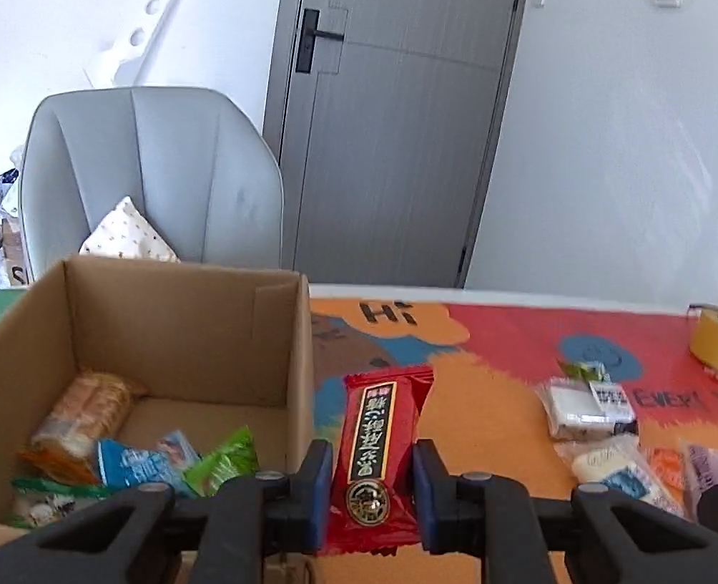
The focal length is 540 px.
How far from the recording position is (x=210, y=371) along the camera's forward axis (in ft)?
1.062

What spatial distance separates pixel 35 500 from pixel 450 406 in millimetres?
288

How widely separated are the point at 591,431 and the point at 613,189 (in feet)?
3.658

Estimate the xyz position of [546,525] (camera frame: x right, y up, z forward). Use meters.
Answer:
(0.036, -0.044, 0.090)

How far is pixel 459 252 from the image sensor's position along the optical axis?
7.059ft

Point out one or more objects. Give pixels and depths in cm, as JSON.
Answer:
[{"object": "flat red bar", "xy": [378, 456], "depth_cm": 13.5}, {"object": "cardboard box", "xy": [303, 363], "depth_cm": 22.8}]

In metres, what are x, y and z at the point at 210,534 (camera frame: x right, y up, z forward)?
(-0.024, -0.038, 0.076)

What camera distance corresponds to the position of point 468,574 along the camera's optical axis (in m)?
0.246

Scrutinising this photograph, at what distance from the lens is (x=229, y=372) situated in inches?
12.78

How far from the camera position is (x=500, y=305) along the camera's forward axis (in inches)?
22.49

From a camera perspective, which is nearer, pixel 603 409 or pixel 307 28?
pixel 603 409

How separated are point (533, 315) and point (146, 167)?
665mm

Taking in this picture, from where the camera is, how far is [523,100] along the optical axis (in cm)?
175.6

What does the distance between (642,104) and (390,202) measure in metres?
1.049

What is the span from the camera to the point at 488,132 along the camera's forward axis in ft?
6.387

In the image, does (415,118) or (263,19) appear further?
(415,118)

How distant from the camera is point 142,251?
0.793m

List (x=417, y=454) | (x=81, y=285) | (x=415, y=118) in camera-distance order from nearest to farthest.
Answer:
(x=417, y=454), (x=81, y=285), (x=415, y=118)
